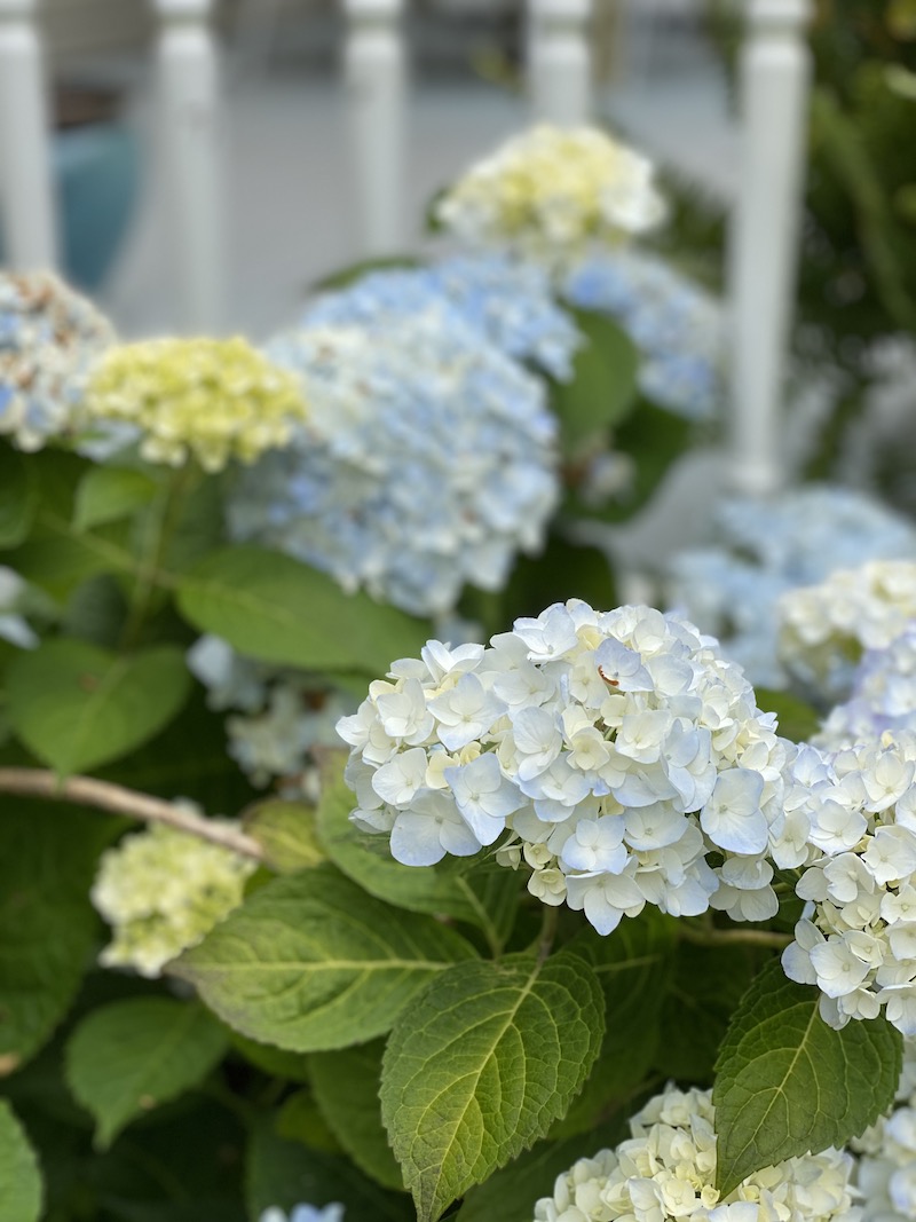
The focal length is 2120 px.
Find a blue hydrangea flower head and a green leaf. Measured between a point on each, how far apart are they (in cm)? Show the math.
Blue hydrangea flower head: at (405, 460), depth ≈ 109.6 cm
Green leaf: at (316, 963), depth ≈ 78.7 cm
Offset in the image plane ≈ 21.0 cm
Depth offset = 109.6 − 78.7 = 30.9 cm
Straight-line distance = √(offset in the image plane² + depth offset²) = √(21.0² + 30.9²) = 37.4 cm
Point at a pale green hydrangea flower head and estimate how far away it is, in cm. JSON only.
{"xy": [197, 399], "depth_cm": 97.8}
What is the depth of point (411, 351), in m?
1.129
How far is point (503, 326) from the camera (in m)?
1.218
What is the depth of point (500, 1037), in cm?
70.4
